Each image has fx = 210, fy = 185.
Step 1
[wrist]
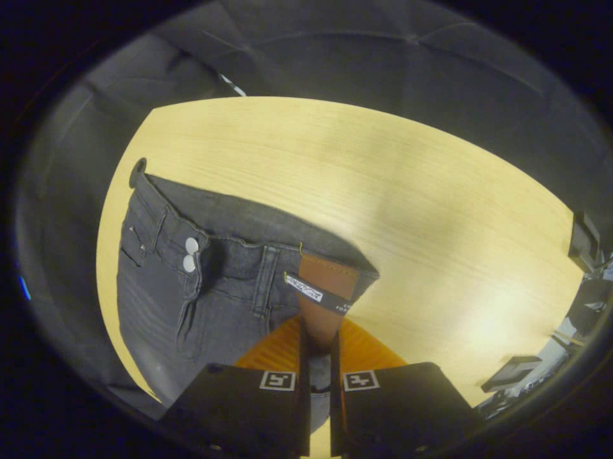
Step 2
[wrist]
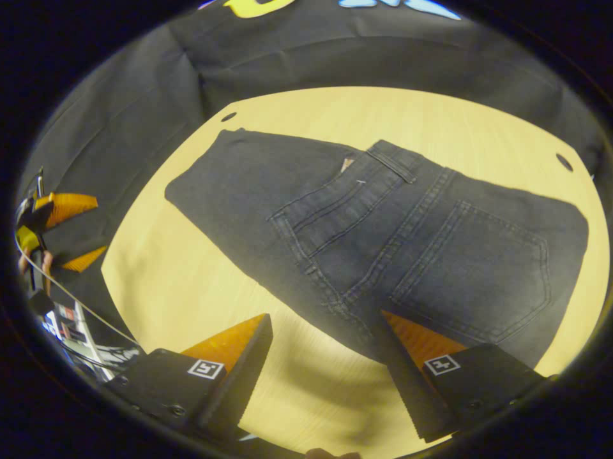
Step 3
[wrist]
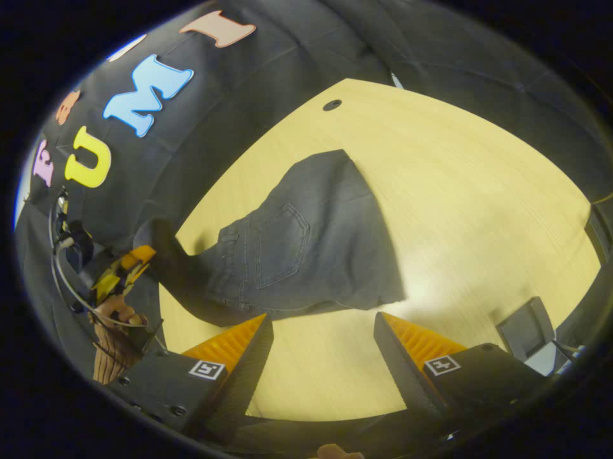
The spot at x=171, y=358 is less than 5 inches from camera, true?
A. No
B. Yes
B
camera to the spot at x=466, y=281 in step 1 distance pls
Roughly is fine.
5 inches
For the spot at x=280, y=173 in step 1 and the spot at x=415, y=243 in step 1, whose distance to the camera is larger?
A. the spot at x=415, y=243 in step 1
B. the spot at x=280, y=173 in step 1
B
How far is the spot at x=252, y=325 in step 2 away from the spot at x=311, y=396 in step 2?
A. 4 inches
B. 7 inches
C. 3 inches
A
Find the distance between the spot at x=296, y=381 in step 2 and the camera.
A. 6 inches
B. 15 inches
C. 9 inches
A
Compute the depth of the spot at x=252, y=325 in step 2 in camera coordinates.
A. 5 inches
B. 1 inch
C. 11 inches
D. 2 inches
A
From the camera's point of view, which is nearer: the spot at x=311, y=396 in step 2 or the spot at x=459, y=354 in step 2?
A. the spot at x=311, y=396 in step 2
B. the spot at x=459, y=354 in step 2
B
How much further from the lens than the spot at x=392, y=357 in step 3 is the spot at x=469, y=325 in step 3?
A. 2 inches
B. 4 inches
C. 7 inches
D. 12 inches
A
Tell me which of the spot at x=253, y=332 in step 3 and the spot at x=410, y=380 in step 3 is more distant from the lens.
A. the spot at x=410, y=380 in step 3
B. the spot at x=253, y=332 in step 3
B
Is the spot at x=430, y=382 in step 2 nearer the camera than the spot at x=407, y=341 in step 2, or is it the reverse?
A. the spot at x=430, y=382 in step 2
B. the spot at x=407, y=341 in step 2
A
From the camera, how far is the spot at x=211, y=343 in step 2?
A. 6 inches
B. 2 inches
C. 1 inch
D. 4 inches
D
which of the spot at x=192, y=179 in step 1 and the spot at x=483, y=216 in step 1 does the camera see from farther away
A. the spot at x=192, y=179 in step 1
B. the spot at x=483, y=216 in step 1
A
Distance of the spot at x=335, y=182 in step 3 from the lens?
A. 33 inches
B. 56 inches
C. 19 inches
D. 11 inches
D
